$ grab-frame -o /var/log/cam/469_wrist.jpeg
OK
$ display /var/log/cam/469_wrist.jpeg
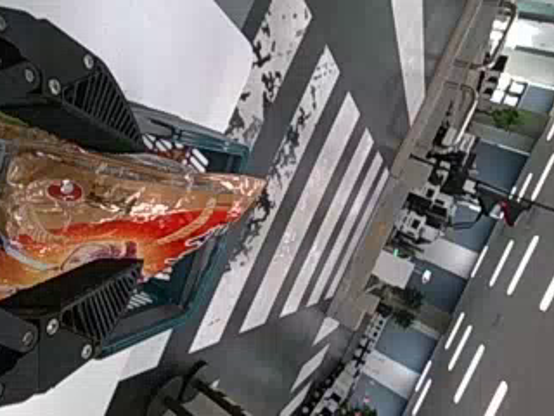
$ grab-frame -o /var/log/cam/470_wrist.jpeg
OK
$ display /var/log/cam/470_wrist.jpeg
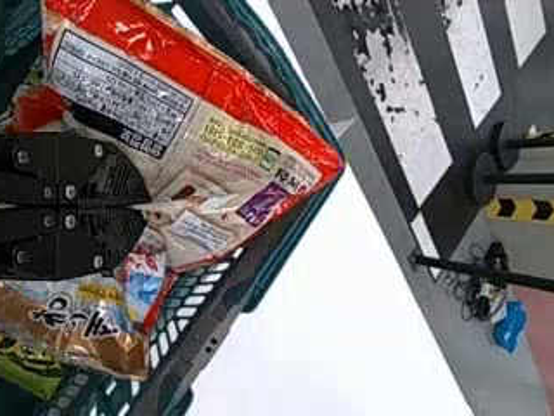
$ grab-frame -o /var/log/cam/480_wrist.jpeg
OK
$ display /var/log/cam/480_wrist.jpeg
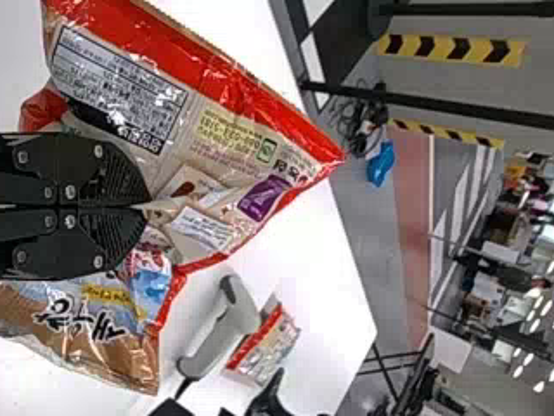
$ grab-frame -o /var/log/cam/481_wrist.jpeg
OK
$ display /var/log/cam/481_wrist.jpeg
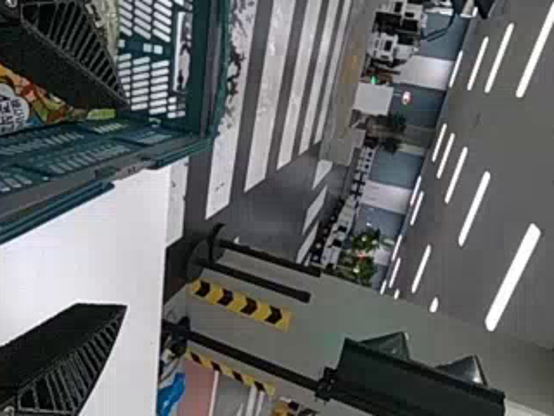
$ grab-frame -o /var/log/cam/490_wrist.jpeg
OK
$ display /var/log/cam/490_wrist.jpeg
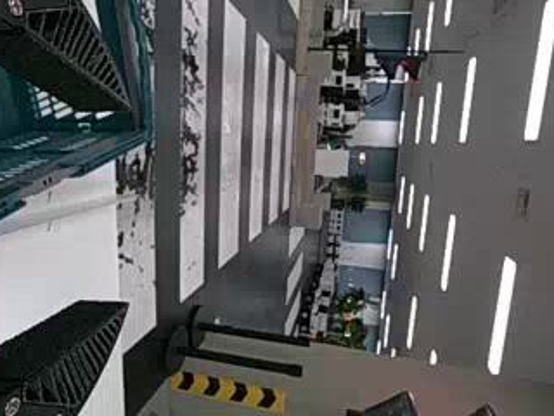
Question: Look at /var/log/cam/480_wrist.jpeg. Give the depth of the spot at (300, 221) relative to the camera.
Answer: The scene depth at the spot at (300, 221) is 2.7ft.

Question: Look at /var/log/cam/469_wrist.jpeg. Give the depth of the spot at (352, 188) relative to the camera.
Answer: The spot at (352, 188) is at a depth of 14.7ft.

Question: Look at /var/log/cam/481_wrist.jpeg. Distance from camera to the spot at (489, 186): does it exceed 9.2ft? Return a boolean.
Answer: true

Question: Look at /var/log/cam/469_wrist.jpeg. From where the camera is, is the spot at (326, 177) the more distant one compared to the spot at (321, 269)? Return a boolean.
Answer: false

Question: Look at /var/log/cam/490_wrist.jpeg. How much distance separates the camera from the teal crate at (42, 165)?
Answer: Looking through the camera, the teal crate at (42, 165) is about 1.0ft away.

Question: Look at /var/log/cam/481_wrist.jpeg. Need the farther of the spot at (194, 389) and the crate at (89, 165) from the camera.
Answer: For the spot at (194, 389) versus the crate at (89, 165), the deeper object is the spot at (194, 389).

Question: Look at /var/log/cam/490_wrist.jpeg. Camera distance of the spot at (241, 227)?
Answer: The distance from the camera to the spot at (241, 227) is 12.7ft.

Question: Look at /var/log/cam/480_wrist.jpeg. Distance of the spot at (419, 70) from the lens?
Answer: The spot at (419, 70) lies at roughly 7.7ft from the camera.

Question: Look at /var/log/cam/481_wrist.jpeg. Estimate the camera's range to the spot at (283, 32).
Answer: The z-distance from the camera to the spot at (283, 32) is 10.5ft.

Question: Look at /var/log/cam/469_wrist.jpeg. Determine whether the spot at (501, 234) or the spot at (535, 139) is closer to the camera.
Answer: Looking at the spot at (501, 234) and the spot at (535, 139), what sits nearer the lens is the spot at (501, 234).

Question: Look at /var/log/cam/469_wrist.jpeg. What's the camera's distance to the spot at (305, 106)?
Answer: In camera coordinates, the spot at (305, 106) has a depth of 8.4ft.

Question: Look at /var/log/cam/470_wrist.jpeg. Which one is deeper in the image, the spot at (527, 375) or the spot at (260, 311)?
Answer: Between the spot at (260, 311) and the spot at (527, 375), the one lying at greater depth is the spot at (527, 375).

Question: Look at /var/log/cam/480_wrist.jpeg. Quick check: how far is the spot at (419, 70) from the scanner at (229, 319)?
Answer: The Euclidean distance from the spot at (419, 70) to the scanner at (229, 319) measures 7.4ft.

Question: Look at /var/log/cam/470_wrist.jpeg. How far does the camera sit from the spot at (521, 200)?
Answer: Along the camera's viewing axis, the spot at (521, 200) is 7.5ft out.

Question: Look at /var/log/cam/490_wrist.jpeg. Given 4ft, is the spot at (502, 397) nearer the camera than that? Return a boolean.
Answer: false

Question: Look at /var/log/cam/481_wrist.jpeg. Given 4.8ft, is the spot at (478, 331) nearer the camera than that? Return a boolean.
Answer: false

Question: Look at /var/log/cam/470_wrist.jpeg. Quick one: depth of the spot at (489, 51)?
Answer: From where the picture was taken, the spot at (489, 51) is about 7.6ft away.

